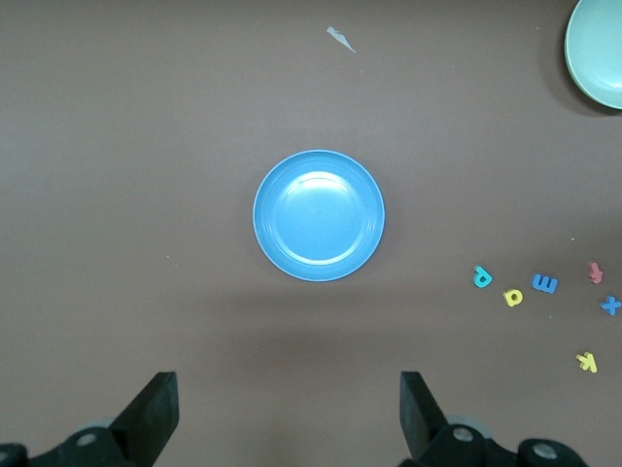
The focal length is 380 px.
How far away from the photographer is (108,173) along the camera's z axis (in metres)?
0.588

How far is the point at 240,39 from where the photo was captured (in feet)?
1.860

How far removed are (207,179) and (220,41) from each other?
0.209 metres

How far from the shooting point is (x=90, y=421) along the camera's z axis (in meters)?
0.624

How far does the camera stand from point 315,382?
613 millimetres

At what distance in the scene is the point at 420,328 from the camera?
0.602 metres

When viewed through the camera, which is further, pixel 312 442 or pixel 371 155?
pixel 312 442

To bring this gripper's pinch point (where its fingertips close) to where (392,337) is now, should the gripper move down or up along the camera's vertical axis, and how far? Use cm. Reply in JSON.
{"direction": "down", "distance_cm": 9.7}

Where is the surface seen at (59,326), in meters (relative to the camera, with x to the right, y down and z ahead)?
(-0.416, 0.145, 0.611)

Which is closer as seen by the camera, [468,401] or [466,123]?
[466,123]

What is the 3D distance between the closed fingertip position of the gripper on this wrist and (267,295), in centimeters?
44.3

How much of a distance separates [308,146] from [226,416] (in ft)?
1.508

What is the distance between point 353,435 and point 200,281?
0.356 m

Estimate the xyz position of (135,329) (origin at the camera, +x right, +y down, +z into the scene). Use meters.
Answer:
(-0.290, 0.149, 0.610)

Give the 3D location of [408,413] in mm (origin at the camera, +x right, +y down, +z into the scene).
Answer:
(35, 64, 137)

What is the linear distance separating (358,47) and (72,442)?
592 millimetres

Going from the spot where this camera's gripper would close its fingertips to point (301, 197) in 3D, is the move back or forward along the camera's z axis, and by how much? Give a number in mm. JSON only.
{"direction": "forward", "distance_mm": 415}

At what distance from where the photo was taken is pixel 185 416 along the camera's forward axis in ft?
2.040

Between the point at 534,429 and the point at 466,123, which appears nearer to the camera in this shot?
the point at 466,123

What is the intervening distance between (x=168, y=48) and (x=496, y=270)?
613mm

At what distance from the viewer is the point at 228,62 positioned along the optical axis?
57.0 cm

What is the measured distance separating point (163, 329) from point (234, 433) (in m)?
0.210

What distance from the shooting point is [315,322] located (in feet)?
1.981

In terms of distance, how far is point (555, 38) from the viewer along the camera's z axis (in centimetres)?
56.0

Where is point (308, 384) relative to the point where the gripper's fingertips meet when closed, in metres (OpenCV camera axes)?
(0.001, 0.177, 0.449)
